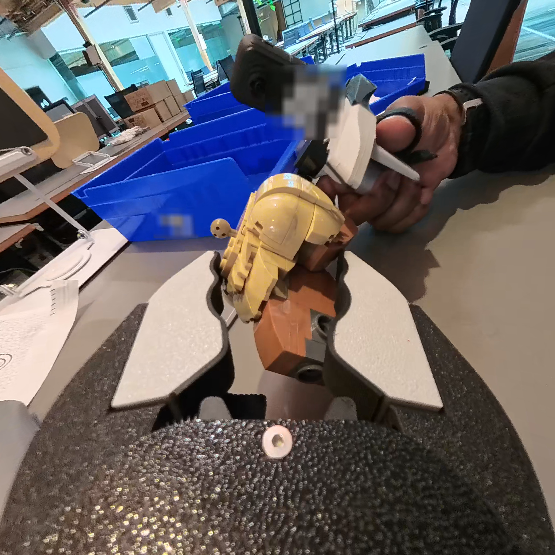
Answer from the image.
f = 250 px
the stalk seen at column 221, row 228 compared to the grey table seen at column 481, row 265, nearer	The stalk
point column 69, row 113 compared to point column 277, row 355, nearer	Point column 277, row 355
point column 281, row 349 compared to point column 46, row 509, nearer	Point column 46, row 509
